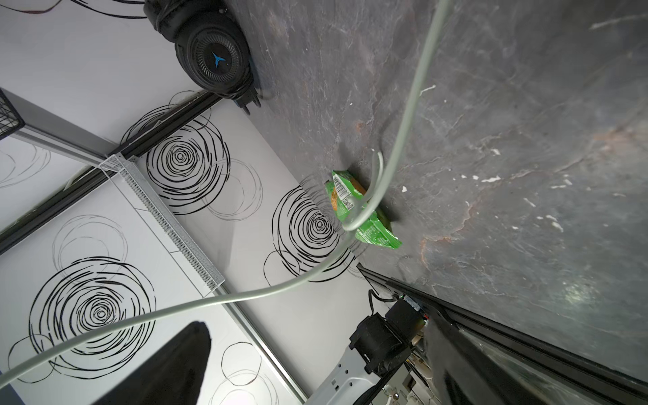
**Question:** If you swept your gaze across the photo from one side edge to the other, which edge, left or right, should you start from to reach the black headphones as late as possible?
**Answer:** right

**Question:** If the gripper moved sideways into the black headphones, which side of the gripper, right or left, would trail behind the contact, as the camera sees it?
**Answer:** right

